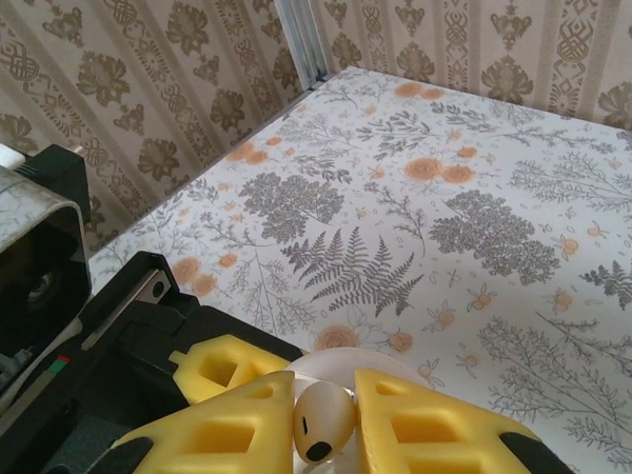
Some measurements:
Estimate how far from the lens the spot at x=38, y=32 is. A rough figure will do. 48 centimetres
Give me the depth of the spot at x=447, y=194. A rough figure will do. 45 centimetres
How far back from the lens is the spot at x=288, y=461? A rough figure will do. 7 centimetres
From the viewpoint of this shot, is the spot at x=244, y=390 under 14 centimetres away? Yep
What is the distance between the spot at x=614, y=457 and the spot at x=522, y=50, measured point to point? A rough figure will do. 42 centimetres
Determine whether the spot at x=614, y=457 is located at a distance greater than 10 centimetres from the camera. Yep
